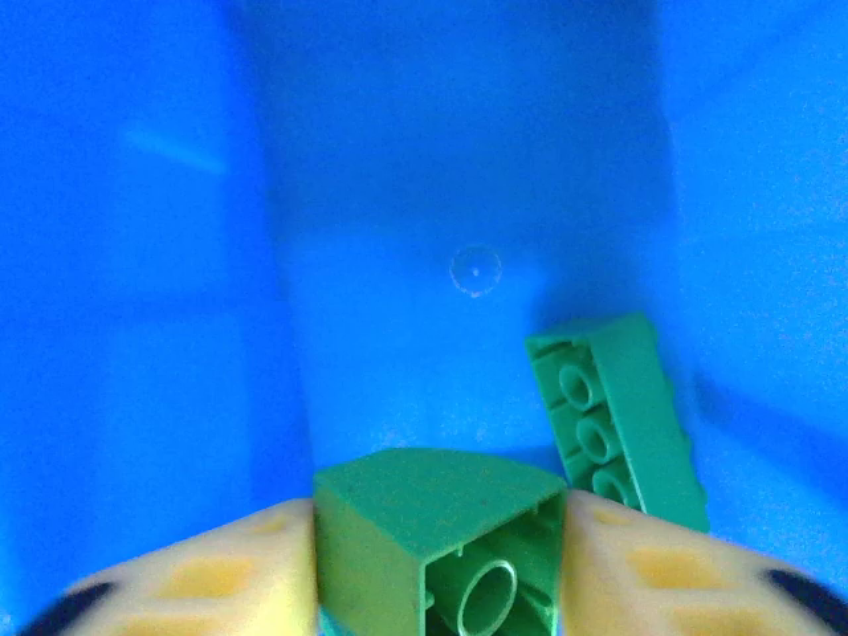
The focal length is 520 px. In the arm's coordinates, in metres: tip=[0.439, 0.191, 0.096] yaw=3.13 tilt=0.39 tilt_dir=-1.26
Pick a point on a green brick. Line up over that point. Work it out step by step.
Green brick: at (437, 530)
Where the gripper would land: (437, 520)
Error right in the picture ≈ 0.003 m
Error up in the picture ≈ 0.007 m
Picture right, in the arm's axes = (cos(yaw), sin(yaw)) = (cos(3.13), sin(3.13)) = (-1.000, 0.012)
Picture up, in the arm's axes = (-sin(yaw), cos(yaw)) = (-0.012, -1.000)
Move = error right · picture right + error up · picture up = 0.003 · (-1.000, 0.012) + 0.007 · (-0.012, -1.000) = (-0.003, -0.007) m
New position = tip + move = (0.439, 0.191) + (-0.003, -0.007) = (0.436, 0.184) m
Length of the move = √((-0.003)² + (-0.007)²) = 0.008 m
Lined up before moving (within 0.02 m)? 0.008 < 0.02, so yes
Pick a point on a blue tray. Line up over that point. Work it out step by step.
Blue tray: at (399, 198)
Where the gripper would land: (437, 520)
Error right in the picture ≈ -0.020 m
Error up in the picture ≈ 0.071 m
Picture right, in the arm's axes = (cos(yaw), sin(yaw)) = (cos(3.13), sin(3.13)) = (-1.000, 0.012)
Picture up, in the arm's axes = (-sin(yaw), cos(yaw)) = (-0.012, -1.000)
Move = error right · picture right + error up · picture up = -0.020 · (-1.000, 0.012) + 0.071 · (-0.012, -1.000) = (0.019, -0.071) m
New position = tip + move = (0.439, 0.191) + (0.019, -0.071) = (0.458, 0.120) m
Length of the move = √(0.019² + (-0.071)²) = 0.073 m
Lined up before moving (within 0.02 m)? 0.073 ≥ 0.02, so no
